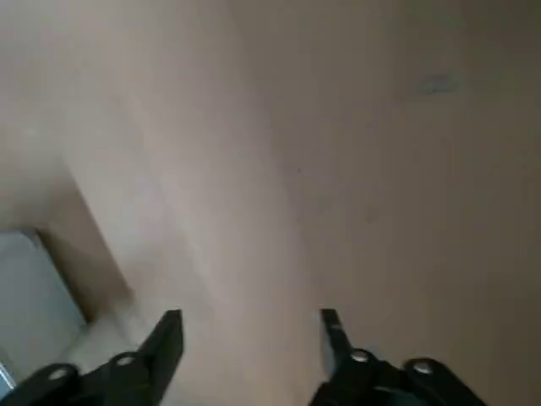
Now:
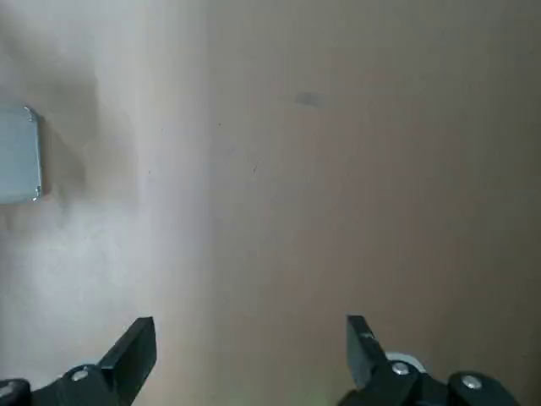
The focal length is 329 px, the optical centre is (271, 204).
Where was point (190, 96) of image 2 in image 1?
[236, 140]
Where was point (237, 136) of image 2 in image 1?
[325, 180]
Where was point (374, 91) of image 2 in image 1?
out of view
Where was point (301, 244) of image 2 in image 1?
[455, 303]
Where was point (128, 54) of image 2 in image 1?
[121, 103]
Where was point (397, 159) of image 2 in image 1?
out of view
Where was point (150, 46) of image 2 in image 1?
[149, 79]
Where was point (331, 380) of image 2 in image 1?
out of view
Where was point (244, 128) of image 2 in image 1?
[334, 164]
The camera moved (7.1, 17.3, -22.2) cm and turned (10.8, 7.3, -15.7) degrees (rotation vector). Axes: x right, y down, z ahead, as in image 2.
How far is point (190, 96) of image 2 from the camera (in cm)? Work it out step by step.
Same point in image 1: (236, 140)
Lens distortion: small
Without the rotation = (236, 140) rotated by (-10.8, -7.3, 15.7) degrees = (205, 189)
Disparity in y = 189 − 96 = 93 px
Pixels from centre = 189 − 204 = -15 px
Depth = (focal length × move down − pixels from centre × move ahead) ÷ disparity = (329 × 17.3 − (-15) × (-22.2)) ÷ 93 = (5691.7 − 333) ÷ 93 = 5358.7 ÷ 93 = 57.6 cm
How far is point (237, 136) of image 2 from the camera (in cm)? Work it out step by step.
Same point in image 1: (325, 180)
Lens distortion: small
Without the rotation = (325, 180) rotated by (-10.8, -7.3, 15.7) degrees = (279, 251)
Disparity in y = 251 − 136 = 115 px
Pixels from centre = 251 − 204 = 47 px
Depth = (focal length × move down − pixels from centre × move ahead) ÷ disparity = (329 × 17.3 − 47 × (-22.2)) ÷ 115 = (5691.7 − (-1043.4)) ÷ 115 = 6735.1 ÷ 115 = 58.6 cm
